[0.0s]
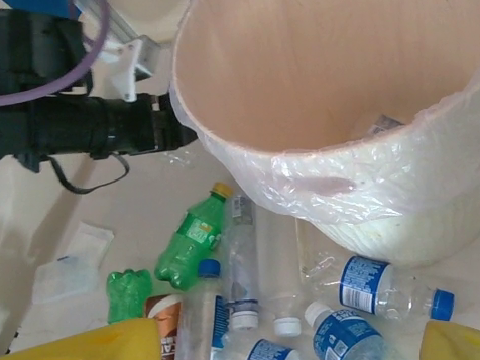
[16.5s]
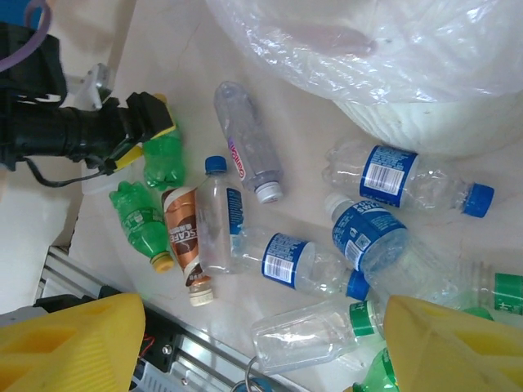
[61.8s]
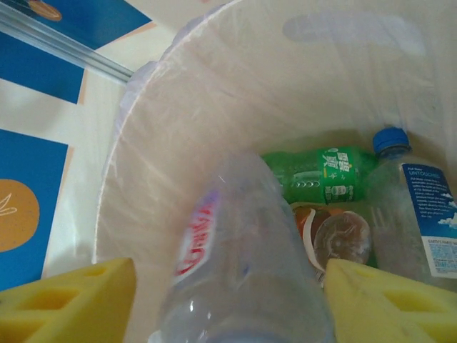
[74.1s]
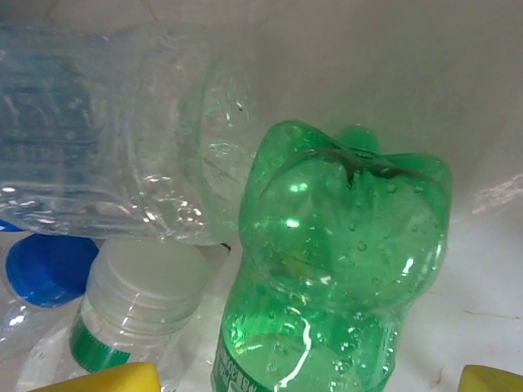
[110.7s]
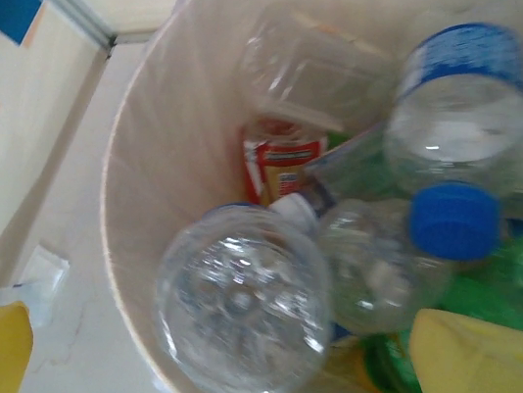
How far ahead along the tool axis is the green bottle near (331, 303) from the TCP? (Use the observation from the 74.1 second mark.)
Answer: 16mm
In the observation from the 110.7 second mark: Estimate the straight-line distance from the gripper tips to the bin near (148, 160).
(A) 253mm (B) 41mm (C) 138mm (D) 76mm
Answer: C
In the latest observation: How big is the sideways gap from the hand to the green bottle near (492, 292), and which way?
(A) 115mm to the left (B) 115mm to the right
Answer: B
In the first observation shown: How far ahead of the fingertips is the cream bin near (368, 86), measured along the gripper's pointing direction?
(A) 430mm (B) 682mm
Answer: A
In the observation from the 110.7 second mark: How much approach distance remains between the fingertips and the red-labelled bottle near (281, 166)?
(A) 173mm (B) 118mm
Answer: A
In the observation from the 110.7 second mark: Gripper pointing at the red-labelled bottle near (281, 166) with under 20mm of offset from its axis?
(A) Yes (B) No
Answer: B
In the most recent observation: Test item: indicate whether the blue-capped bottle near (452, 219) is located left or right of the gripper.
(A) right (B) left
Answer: A
